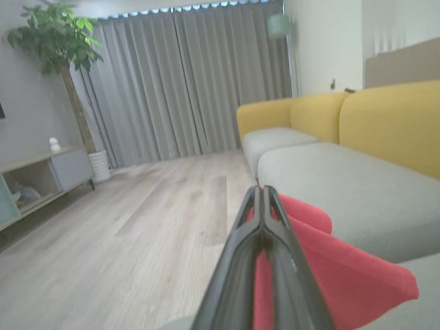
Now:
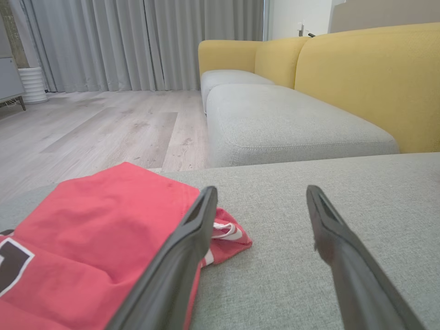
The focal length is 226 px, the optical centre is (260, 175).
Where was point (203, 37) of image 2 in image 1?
[238, 99]
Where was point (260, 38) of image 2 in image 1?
[290, 93]
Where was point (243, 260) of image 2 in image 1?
out of view
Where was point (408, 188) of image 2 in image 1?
out of view
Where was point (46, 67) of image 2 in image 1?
[109, 147]
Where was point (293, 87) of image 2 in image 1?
[338, 141]
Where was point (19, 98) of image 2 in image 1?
[89, 180]
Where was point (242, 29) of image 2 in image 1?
[272, 87]
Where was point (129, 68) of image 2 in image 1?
[177, 138]
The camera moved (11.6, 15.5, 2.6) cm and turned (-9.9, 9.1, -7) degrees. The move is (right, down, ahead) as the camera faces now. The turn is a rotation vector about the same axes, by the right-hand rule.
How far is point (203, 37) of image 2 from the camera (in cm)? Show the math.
Same point in image 1: (238, 99)
Lens distortion: small
Without the rotation = (238, 99) rotated by (9.9, -9.1, 7) degrees = (211, 45)
Disparity in x = 211 - 203 = 8 px, too small to triangulate
Estimated depth ~ 304.7 cm
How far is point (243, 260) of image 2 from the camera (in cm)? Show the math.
Same point in image 1: out of view, so can't triangulate
Estimated depth ~ 20.3 cm
